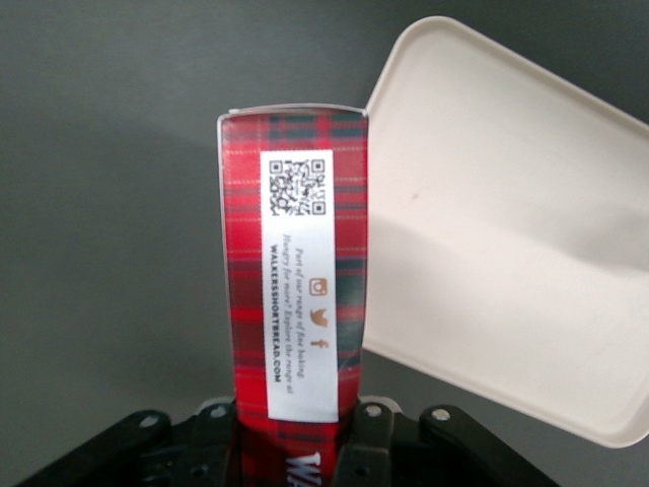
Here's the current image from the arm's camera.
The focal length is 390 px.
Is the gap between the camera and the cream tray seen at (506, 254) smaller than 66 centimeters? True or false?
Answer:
True
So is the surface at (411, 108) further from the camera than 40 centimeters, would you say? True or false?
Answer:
False
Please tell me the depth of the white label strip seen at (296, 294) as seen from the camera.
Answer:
Around 9.5 centimeters
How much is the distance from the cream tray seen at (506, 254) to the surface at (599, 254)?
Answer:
Around 8.3 centimeters
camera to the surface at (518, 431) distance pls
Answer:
Around 38.0 centimeters
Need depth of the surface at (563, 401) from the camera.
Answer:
Around 37.1 centimeters
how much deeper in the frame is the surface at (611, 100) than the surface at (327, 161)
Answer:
Around 22.8 centimeters
